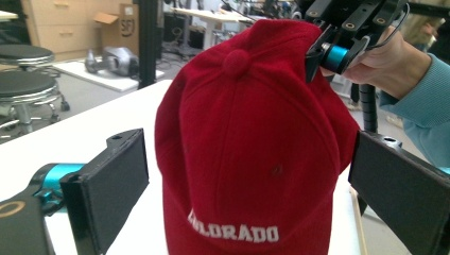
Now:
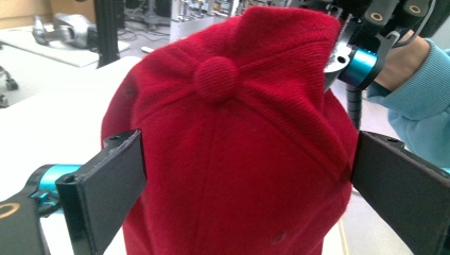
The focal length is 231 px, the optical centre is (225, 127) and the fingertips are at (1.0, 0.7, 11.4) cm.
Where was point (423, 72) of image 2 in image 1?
[428, 82]
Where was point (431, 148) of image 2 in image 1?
[444, 153]
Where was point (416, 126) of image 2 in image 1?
[429, 134]
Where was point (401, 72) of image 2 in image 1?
[405, 81]
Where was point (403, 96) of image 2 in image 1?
[411, 103]
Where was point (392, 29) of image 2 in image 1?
[365, 34]
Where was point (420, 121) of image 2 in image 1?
[432, 128]
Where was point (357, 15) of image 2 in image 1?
[336, 25]
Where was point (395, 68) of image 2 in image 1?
[398, 77]
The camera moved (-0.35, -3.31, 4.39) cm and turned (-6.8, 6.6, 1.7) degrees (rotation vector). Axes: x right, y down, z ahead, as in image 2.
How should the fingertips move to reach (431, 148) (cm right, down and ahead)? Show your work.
In image 1: (444, 153)
Lens distortion: small
Corrected for the turn = (444, 153) rotated by (6.8, -6.6, -1.7) degrees = (398, 119)
Disparity in x = 398 - 431 = -33 px
Pixels from centre = 398 - 225 = 173 px
Depth = (focal length * move right - pixels from centre * move ahead) / disparity = (231 * (-0.35) - 173 * 4.39) / (-33) = (-80.85 - 759.47) / (-33) = -840.32 / (-33) = 25.5 cm
Right of the camera ~ 23.0 cm
Down from the camera ~ 2.3 cm
Offset = (right, down, depth) - fingertips = (23.0, 2.3, 25.5) - (1.0, 0.7, 11.4) = (22.0, 1.6, 14.1) cm
Would closing now pinch that exact spot? no
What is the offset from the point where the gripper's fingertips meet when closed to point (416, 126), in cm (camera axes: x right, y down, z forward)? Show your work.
In image 1: (429, 134)
Lens distortion: small
Corrected for the turn = (429, 134) rotated by (6.8, -6.6, -1.7) degrees = (386, 102)
Disparity in x = 386 - 416 = -30 px
Pixels from centre = 386 - 225 = 161 px
Depth = (focal length * move right - pixels from centre * move ahead) / disparity = (231 * (-0.35) - 161 * 4.39) / (-30) = (-80.85 - 706.79) / (-30) = -787.64 / (-30) = 26.3 cm
Right of the camera ~ 22.0 cm
Down from the camera ~ -0.1 cm
Offset = (right, down, depth) - fingertips = (22.0, -0.1, 26.3) - (1.0, 0.7, 11.4) = (21.0, -0.8, 14.9) cm
Would closing now pinch that exact spot? no
